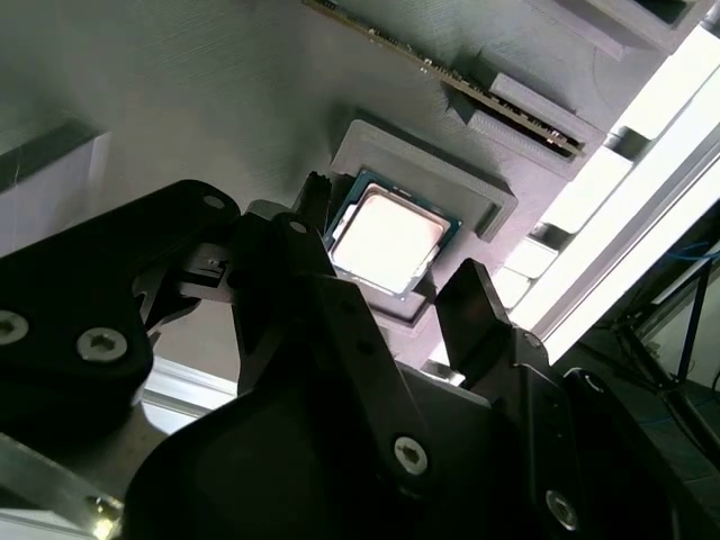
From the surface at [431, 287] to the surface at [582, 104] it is 8 cm.
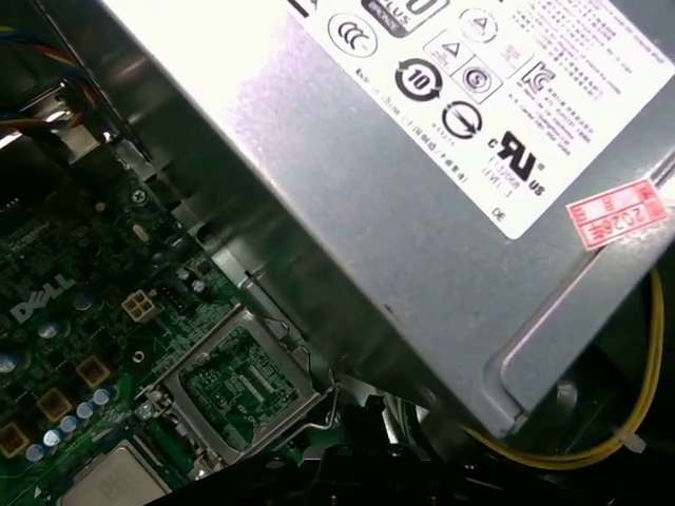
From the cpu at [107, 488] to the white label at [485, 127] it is 18 cm.
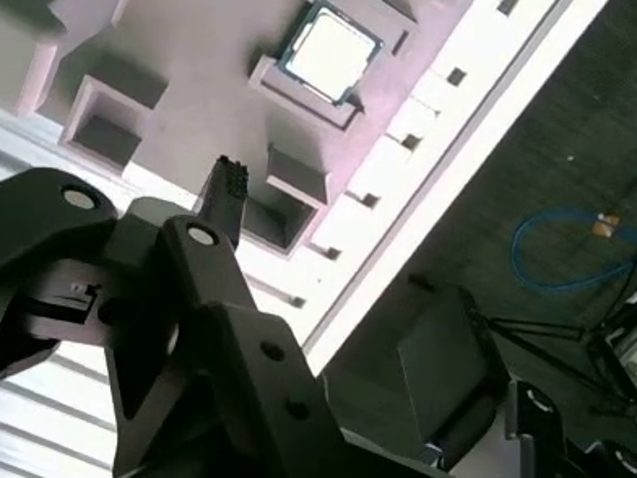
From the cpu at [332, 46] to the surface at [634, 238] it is 127 cm.
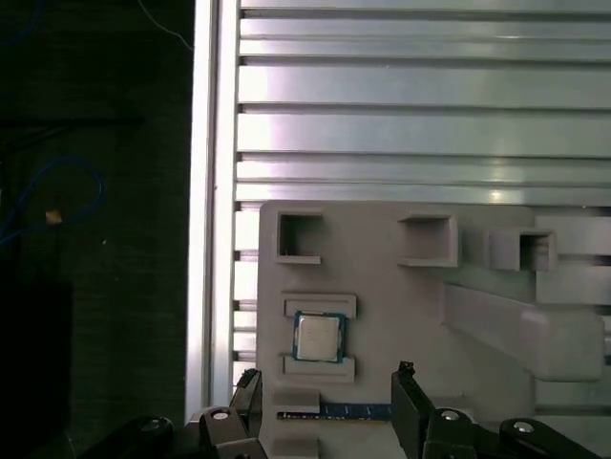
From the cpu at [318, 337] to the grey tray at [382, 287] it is 6 cm.
